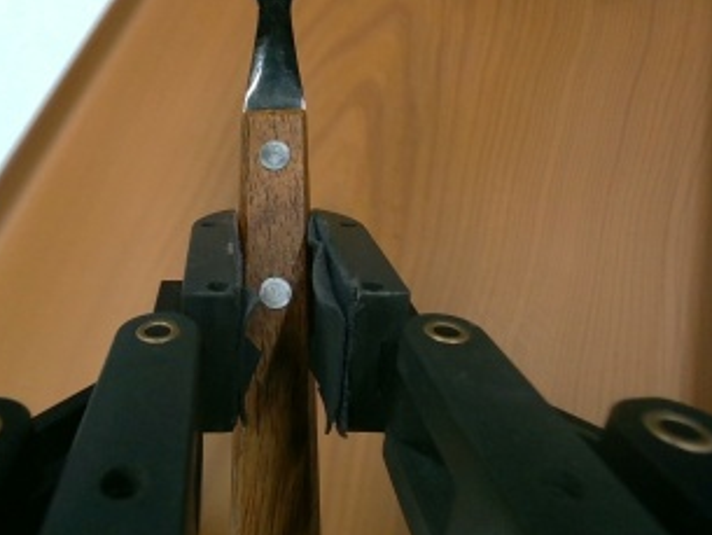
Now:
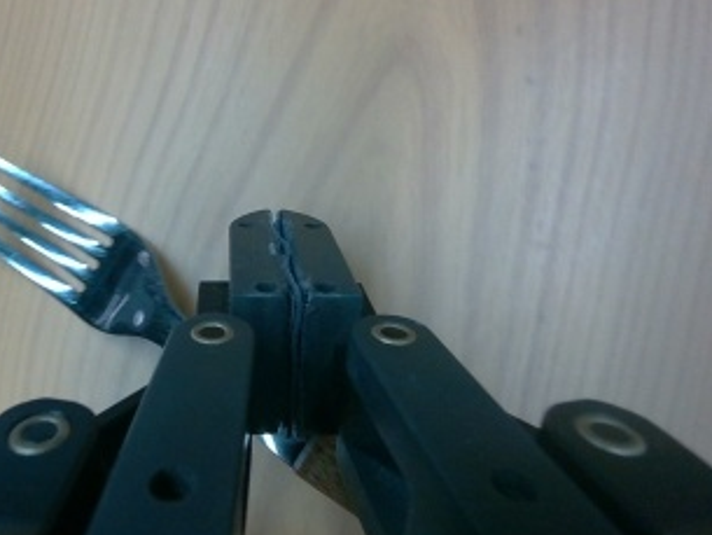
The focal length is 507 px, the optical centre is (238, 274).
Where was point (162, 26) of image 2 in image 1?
[193, 178]
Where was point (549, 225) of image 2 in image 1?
hidden
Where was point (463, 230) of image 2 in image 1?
hidden
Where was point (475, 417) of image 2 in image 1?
on the gripper
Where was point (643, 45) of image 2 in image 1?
[455, 228]
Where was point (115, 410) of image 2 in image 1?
on the gripper
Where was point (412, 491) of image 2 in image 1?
on the gripper
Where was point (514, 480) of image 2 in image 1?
on the gripper
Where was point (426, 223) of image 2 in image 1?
hidden
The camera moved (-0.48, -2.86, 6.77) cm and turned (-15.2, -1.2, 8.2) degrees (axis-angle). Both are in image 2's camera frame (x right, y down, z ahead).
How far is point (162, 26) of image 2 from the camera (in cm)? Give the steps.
Match in image 1: (193, 178)
Lens distortion: small
Without the rotation = (193, 178) rotated by (15.2, 1.2, -8.2) degrees = (176, 36)
Parallax in x = 176 - 162 = 14 px
Pixels from centre = 176 - 238 = -62 px
Depth = (focal length × move right - pixels from centre × move ahead) / parallax = (507 × (-0.48) - (-62) × 6.77) / 14 = (-243.36 - (-419.74)) / 14 = 176.38 / 14 = 12.6 cm
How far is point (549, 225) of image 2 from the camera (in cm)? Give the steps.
Match in image 1: hidden, so can't triangulate
Depth ≈ 9.7 cm
